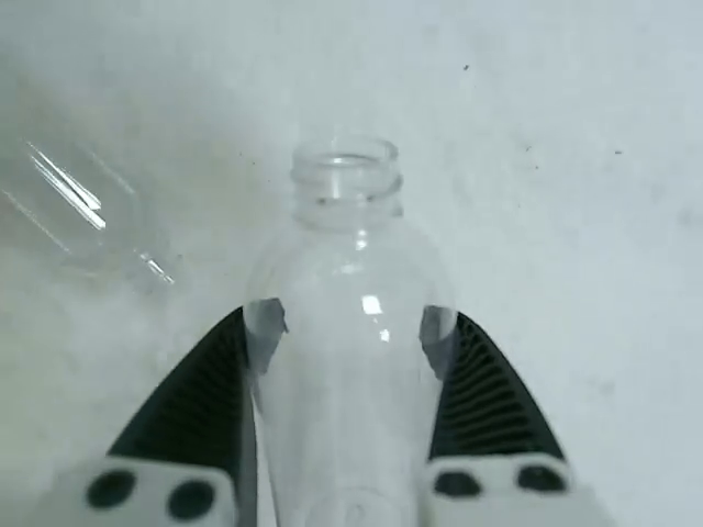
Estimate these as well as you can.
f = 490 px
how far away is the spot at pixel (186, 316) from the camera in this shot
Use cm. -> 20.1 cm
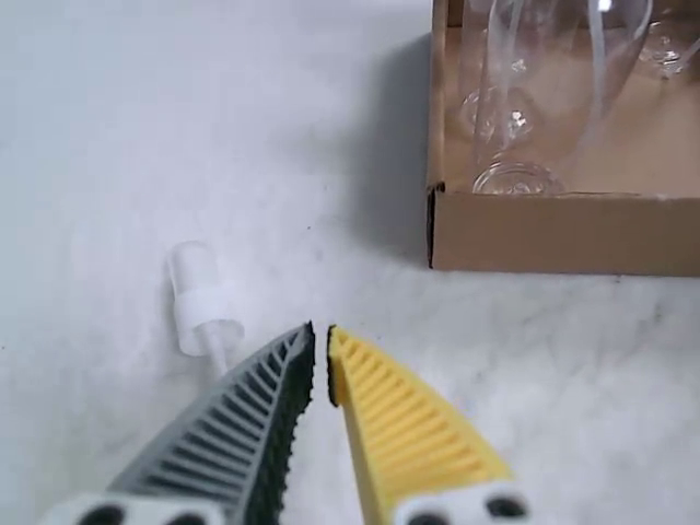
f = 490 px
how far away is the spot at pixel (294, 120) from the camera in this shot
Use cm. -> 23.5 cm
